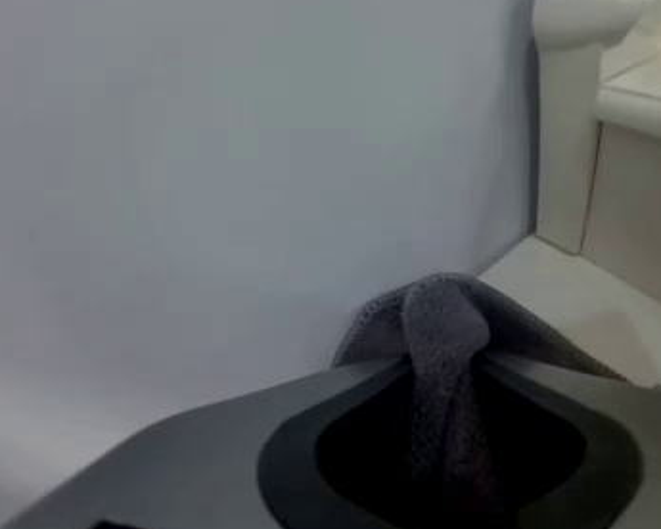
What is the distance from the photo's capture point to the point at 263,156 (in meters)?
0.07

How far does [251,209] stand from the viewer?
3.00 inches

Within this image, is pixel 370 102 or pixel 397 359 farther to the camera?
pixel 397 359

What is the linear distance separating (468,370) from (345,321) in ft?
0.17

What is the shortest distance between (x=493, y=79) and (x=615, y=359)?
11.7 cm

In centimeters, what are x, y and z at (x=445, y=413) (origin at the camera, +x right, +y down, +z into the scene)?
(3.5, 5.2, 8.9)

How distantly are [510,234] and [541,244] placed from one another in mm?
22

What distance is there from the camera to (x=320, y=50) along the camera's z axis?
0.193 ft

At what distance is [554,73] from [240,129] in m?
0.10

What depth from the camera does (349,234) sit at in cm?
9.0

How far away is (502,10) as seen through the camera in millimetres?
59

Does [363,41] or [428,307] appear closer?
[363,41]

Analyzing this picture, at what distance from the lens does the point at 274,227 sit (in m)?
0.08

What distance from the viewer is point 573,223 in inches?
3.94

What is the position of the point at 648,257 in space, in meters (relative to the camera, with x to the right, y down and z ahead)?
(0.125, 0.003, 0.070)

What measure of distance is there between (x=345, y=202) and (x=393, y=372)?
5.3 cm

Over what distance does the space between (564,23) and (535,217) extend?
10.2 cm

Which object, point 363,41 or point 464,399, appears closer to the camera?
point 363,41

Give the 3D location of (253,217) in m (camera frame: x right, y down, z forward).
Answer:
(-0.020, -0.012, 0.078)

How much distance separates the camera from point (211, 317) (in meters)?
0.09

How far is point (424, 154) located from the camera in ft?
0.27
